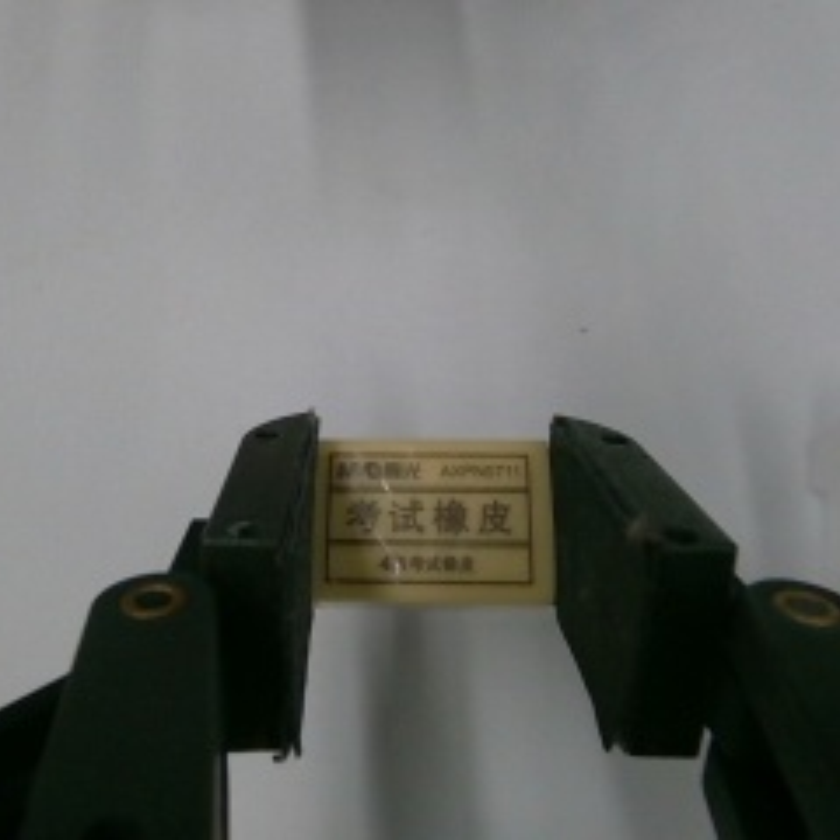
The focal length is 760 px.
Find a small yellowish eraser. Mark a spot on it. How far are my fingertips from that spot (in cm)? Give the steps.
Where the fingertips would meet: at (416, 464), depth ~ 11.2 cm
Small yellowish eraser: at (432, 533), depth ~ 8.6 cm
Ahead = object depth - fingertip depth = 8.6 - 11.2 = -2.6 cm
Right of the fingertips ~ 0.0 cm
Down from the fingertips ~ 0.6 cm
Straight-line distance = sqrt(ahead**2 + right**2 + down**2) = sqrt((-2.6)**2 + 0.0**2 + 0.6**2) = 2.7 cm
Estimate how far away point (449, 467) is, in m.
0.088
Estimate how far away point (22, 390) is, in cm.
16.4
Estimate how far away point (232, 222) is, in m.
0.176
